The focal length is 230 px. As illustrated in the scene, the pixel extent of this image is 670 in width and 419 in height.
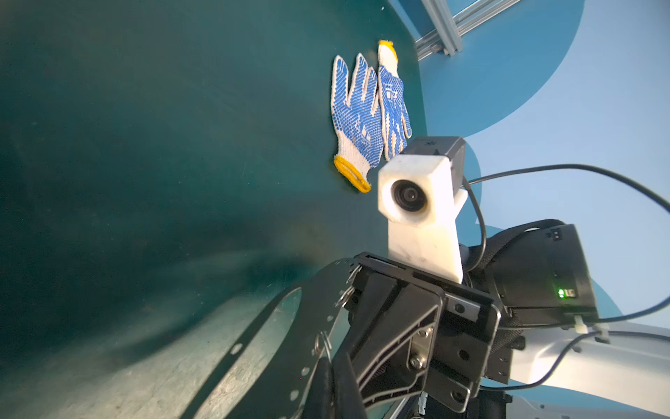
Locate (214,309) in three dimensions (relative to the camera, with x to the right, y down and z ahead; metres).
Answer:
(-0.088, 0.053, 0.179)

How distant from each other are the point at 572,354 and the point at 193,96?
346mm

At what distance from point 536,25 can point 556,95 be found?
14.9 cm

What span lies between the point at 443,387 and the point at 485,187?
58.6 centimetres

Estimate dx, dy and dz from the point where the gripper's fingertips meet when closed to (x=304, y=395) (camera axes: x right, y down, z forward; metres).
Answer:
(-0.009, 0.010, 0.001)

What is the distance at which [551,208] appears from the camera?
1.712ft

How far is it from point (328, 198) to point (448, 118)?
0.527 metres

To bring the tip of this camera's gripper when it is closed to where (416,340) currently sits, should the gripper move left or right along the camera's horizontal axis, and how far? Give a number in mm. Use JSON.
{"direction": "right", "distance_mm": 53}

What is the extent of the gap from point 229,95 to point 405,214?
181mm

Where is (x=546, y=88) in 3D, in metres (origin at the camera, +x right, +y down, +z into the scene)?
(0.469, -0.294, 0.508)

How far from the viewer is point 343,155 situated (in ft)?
1.004

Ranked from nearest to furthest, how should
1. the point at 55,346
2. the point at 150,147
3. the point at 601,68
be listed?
the point at 55,346, the point at 150,147, the point at 601,68

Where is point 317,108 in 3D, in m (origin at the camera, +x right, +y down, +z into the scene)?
(-0.015, -0.145, 0.291)

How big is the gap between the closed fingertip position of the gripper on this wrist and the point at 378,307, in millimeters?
58

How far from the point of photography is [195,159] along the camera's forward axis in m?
0.178

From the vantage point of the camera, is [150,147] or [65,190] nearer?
[65,190]

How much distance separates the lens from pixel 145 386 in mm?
145

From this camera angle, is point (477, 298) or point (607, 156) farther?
point (607, 156)

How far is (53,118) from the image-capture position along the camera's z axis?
127 millimetres

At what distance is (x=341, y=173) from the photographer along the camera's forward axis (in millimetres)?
314

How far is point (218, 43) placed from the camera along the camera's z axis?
20.2 cm

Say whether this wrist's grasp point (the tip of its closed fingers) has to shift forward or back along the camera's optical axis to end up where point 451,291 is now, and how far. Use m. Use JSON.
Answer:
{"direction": "forward", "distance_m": 0.057}

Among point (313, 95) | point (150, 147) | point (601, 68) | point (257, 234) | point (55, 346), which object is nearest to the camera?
point (55, 346)

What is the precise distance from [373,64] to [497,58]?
35.9cm

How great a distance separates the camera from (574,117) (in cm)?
48.7

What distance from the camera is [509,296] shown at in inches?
7.23

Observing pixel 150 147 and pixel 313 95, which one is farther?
pixel 313 95
